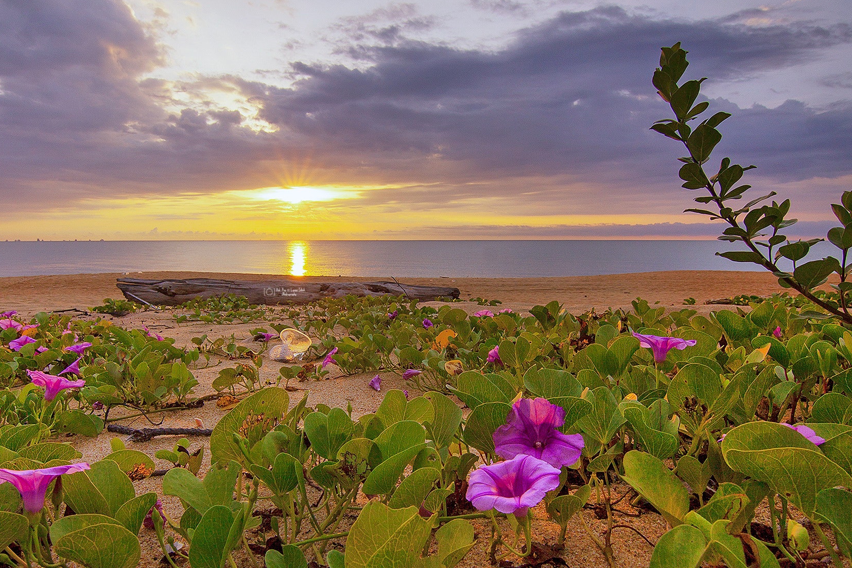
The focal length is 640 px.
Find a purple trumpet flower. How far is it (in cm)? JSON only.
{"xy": [29, 482], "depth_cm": 34.1}
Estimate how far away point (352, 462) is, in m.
0.394
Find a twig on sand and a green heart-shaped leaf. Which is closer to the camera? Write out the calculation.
Twig on sand: pixel (154, 431), depth ≈ 68.7 cm
Green heart-shaped leaf: pixel (384, 550), depth ≈ 27.2 cm
Comparison: 27.2 < 68.7
Answer: green heart-shaped leaf
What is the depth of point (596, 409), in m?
0.409
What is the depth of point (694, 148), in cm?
40.8
